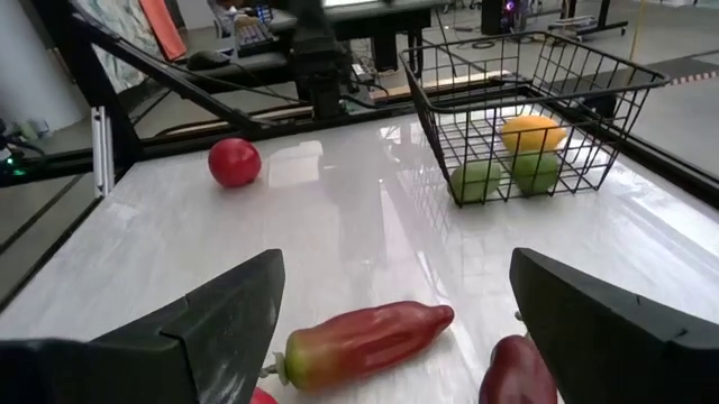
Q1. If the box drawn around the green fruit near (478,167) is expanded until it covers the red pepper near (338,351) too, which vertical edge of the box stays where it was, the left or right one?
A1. right

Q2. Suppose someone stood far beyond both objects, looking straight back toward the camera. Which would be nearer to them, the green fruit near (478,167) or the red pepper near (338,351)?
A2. the green fruit

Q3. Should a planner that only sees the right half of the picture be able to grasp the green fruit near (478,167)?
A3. yes

